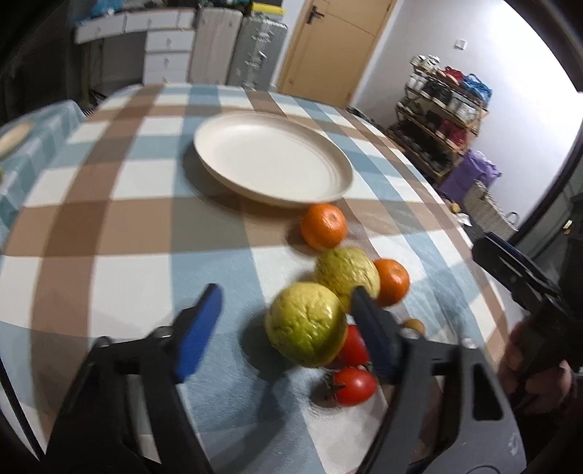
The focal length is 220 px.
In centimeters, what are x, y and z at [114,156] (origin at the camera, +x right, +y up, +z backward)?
(-20.5, 8.6, -20.0)

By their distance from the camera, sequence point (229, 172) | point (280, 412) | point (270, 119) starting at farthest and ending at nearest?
point (270, 119), point (229, 172), point (280, 412)

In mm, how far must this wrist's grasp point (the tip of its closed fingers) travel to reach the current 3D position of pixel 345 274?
39

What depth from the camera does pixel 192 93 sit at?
1.237 ft

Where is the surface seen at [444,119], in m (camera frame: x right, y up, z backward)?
(1.148, 0.790, -1.183)

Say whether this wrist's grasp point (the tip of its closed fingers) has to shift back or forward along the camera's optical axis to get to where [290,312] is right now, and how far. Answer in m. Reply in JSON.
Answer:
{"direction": "back", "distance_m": 0.020}

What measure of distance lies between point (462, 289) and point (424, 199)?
0.19 m

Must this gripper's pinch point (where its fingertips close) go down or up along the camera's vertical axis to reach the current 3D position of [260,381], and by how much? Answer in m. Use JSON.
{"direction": "down", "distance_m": 0.060}

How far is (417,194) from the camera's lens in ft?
1.18

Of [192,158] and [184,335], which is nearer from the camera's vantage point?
[184,335]

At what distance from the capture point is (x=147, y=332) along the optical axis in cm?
11.1

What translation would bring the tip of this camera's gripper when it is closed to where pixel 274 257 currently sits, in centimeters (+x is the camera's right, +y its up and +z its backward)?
(-0.9, 1.1, -5.1)

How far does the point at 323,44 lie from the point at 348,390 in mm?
2498

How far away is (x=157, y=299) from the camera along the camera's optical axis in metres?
0.13

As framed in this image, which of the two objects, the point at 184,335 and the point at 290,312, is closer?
the point at 184,335

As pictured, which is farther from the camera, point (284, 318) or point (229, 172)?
point (229, 172)

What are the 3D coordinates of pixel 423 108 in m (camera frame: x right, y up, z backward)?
(1.092, 0.952, -1.356)

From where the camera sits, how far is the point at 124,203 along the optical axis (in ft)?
0.55

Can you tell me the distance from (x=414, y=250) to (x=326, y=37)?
2362 mm

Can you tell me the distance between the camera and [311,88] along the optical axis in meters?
2.07

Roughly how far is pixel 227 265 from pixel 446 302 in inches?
9.69

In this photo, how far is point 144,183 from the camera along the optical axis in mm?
189

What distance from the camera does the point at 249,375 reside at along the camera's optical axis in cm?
11.6

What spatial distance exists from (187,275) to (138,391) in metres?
0.09

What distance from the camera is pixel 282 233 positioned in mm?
201

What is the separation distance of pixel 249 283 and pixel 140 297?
0.08m

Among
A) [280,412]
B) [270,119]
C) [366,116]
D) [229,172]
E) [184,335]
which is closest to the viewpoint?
[184,335]
